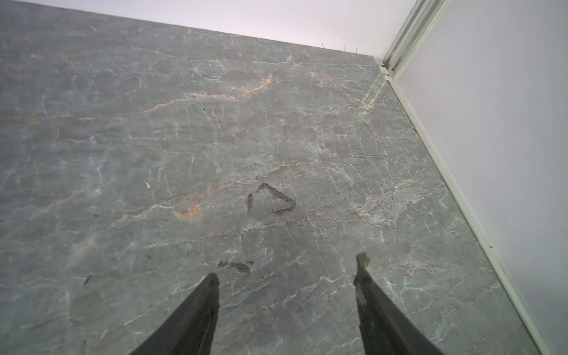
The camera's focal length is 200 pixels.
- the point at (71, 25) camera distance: 27.1 centimetres
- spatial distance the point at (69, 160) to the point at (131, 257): 10.9 centimetres
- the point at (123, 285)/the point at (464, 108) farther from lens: The point at (464, 108)
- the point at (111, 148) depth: 19.4 centimetres
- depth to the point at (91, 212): 16.3 centimetres
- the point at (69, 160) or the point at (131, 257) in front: The point at (131, 257)
